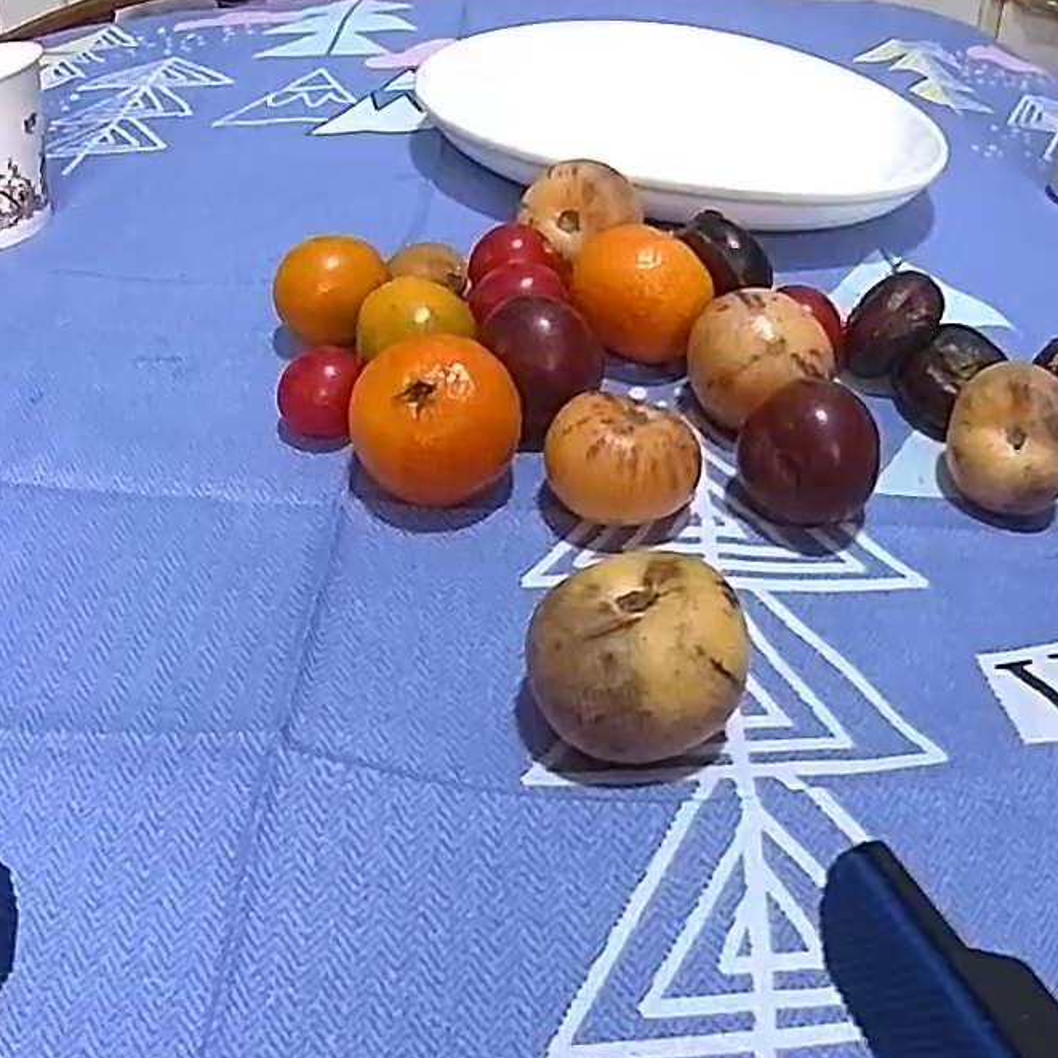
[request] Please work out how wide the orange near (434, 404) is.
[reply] 0.04 m.
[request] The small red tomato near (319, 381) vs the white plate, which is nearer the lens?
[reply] The small red tomato.
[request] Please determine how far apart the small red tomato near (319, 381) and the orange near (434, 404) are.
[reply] 0.05 m.
